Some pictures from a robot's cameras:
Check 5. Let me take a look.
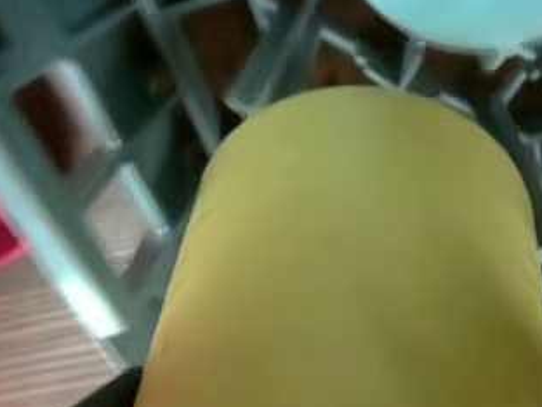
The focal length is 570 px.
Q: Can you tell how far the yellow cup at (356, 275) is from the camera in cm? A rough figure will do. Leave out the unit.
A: 8
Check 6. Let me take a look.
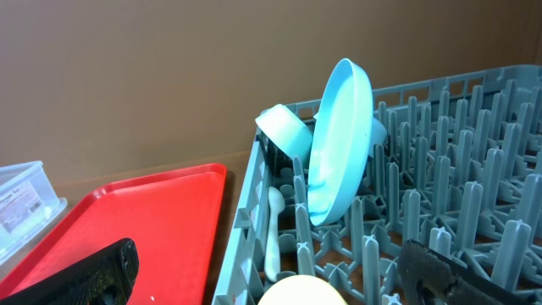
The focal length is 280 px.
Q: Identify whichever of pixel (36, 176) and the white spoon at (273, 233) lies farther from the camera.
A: pixel (36, 176)
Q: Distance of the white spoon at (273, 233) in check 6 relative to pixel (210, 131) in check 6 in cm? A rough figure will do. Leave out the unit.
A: 36
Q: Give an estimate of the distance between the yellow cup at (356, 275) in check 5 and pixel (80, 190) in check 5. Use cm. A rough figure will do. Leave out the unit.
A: 9
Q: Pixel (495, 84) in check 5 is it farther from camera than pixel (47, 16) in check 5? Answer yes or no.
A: yes
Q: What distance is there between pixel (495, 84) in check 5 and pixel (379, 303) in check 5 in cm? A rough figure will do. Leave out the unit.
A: 15
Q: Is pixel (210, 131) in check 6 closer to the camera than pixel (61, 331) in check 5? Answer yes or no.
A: no
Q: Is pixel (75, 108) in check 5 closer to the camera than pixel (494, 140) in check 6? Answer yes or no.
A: yes
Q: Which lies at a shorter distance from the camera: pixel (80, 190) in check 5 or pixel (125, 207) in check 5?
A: pixel (80, 190) in check 5
